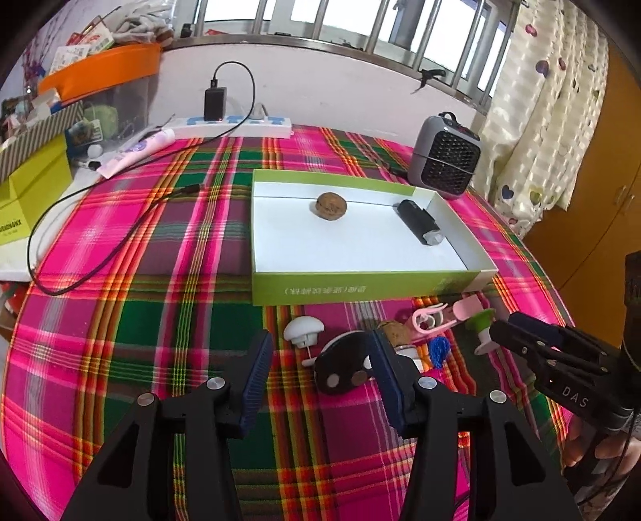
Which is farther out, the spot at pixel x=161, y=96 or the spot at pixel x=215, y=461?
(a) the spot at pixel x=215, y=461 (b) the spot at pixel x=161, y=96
(b) the spot at pixel x=161, y=96
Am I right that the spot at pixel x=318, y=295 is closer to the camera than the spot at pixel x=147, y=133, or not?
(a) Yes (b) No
(a) Yes
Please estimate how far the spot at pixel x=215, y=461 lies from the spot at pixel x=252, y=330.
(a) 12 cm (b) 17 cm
(a) 12 cm
